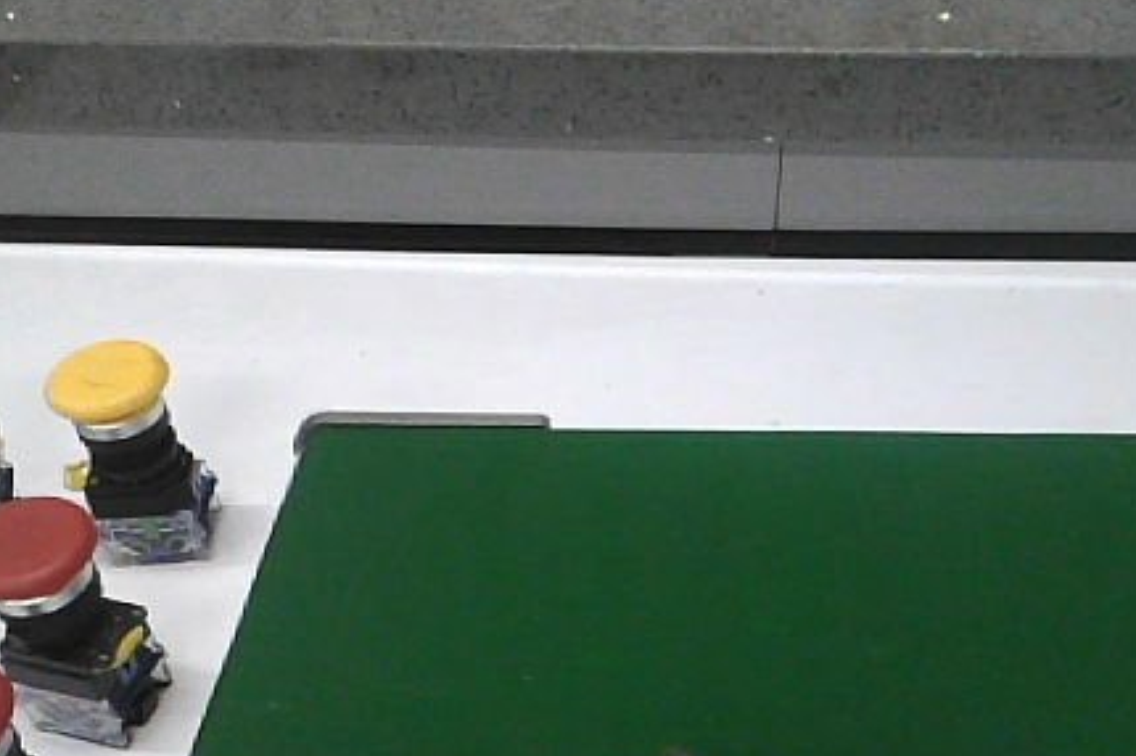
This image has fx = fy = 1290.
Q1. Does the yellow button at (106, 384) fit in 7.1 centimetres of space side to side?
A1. yes

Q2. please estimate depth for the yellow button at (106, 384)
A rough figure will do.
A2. The depth is 16 inches.

